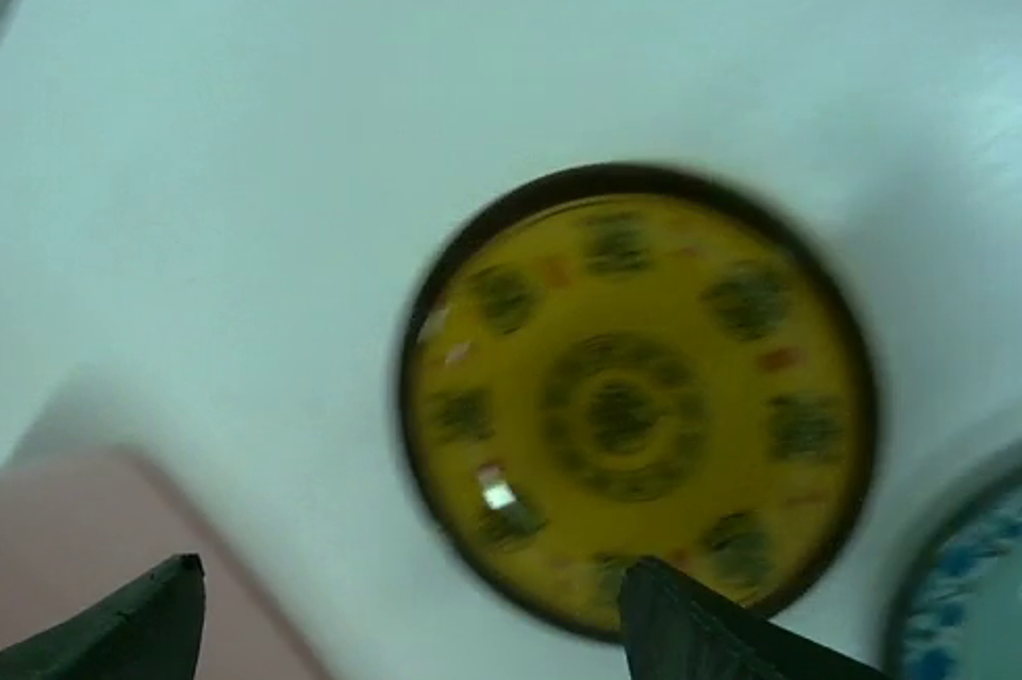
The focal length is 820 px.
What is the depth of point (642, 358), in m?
0.24
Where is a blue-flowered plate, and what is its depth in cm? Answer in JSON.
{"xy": [983, 631], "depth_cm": 22.2}
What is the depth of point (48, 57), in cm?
33.6
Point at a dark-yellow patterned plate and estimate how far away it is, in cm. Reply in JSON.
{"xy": [635, 379], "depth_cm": 24.8}
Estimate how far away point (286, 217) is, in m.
0.30
